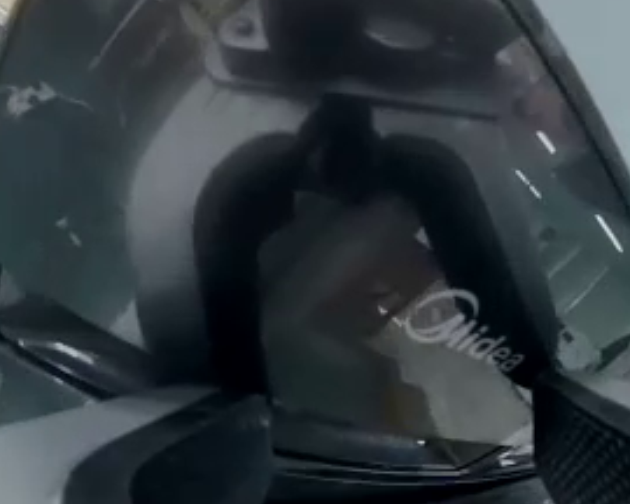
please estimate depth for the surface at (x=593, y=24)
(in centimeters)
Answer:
62.3cm from the camera.
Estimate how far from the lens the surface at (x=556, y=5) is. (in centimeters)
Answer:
59.9cm or so.
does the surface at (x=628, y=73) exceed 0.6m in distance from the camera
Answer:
Yes
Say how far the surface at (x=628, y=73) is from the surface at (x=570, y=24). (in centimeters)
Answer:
My estimate is 33.8cm.
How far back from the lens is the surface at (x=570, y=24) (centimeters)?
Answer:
The camera is 63.0cm from the surface at (x=570, y=24).
